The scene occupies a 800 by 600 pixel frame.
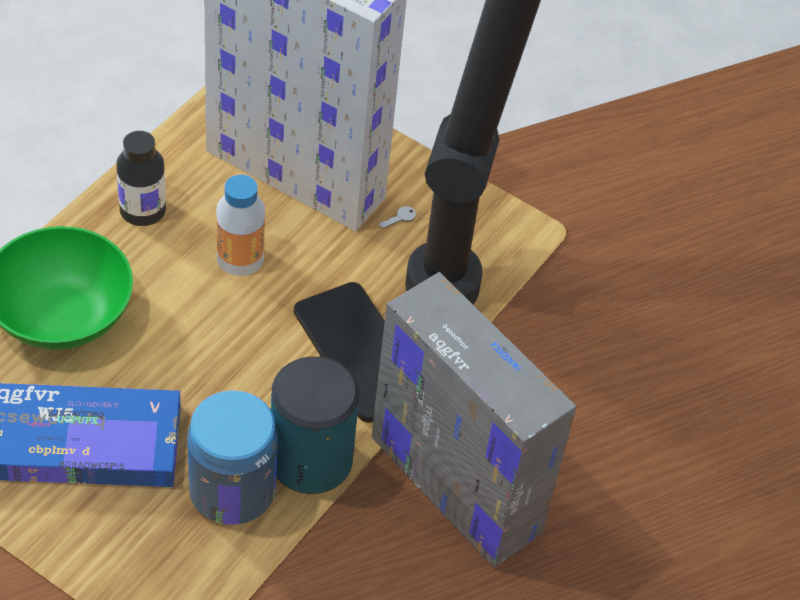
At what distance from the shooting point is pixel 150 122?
2861 millimetres

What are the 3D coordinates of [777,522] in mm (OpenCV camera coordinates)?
(334, 197, 1572)

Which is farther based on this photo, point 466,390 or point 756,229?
point 756,229

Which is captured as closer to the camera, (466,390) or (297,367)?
(466,390)

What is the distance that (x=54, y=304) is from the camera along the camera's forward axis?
5.417ft

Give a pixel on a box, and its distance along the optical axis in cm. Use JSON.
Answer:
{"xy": [469, 418], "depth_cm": 141.9}

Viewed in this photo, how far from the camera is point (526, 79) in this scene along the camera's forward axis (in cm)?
298.8

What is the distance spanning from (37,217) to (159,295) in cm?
110.6

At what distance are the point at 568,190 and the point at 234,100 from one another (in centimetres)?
35.2

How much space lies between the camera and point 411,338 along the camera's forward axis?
56.40 inches

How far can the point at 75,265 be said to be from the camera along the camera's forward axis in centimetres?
166.9

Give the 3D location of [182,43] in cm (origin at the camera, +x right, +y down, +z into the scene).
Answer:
(-36.5, -43.0, 297.8)

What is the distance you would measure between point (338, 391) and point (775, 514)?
412mm

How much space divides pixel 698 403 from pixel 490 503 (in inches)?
11.12

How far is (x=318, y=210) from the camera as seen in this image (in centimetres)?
175.0

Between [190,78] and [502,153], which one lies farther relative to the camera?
[190,78]

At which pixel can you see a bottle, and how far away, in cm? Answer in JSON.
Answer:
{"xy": [240, 227], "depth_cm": 163.8}

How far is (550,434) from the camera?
139.2cm

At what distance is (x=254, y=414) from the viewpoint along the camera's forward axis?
147.1 cm
